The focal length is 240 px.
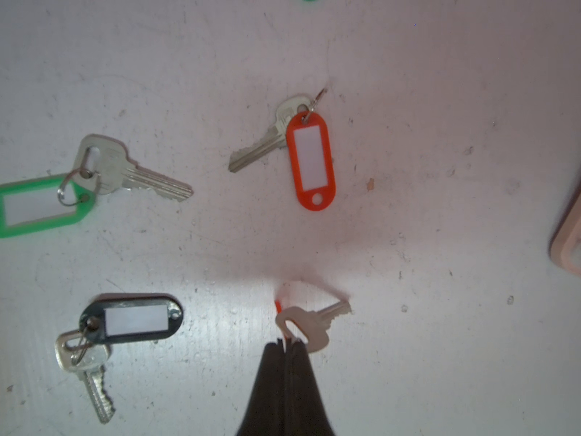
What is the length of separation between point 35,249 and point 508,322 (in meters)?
0.287

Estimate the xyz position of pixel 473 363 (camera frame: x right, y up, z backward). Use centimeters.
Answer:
(12.8, -9.4, -17.0)

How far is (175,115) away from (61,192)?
63 millimetres

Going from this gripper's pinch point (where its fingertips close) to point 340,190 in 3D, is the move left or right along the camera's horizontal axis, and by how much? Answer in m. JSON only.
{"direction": "right", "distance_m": 0.028}

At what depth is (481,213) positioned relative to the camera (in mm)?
154

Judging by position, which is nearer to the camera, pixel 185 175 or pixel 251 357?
pixel 185 175

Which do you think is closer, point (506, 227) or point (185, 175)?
point (185, 175)

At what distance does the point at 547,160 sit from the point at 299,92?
0.534 feet

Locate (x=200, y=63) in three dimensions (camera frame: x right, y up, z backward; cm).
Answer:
(-4.4, 7.0, -11.8)

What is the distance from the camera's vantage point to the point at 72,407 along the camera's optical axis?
0.135m

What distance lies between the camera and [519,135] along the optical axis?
149 mm

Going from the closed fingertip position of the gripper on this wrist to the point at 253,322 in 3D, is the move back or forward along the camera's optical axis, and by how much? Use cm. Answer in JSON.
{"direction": "forward", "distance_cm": 4.7}

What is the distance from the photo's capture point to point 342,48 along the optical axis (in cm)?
12.7

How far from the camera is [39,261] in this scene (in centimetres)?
12.1

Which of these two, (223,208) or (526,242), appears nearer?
(223,208)

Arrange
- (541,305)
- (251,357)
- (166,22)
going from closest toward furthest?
(166,22), (251,357), (541,305)

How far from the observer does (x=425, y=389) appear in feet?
0.551

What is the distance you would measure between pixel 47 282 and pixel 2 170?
5.3 centimetres

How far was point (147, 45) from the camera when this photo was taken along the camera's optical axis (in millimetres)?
114

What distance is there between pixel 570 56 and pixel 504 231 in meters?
0.103

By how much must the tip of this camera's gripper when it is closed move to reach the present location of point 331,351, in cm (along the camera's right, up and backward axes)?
(2.5, -2.8, -5.8)

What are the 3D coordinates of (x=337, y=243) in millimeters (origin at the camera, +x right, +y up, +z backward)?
(28, -14, -143)

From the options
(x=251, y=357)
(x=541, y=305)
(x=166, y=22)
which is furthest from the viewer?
(x=541, y=305)

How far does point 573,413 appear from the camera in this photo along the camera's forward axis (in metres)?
0.191

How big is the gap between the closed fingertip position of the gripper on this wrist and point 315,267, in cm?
5.5

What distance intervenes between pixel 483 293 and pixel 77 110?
252mm

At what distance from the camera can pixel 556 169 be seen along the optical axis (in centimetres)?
15.7
